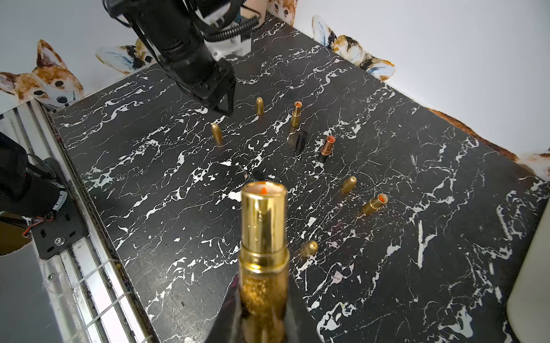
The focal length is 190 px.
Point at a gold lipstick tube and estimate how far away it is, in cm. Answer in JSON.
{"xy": [264, 307], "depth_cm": 6.7}
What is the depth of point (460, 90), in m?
0.439
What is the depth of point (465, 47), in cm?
39.8
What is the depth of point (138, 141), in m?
0.434
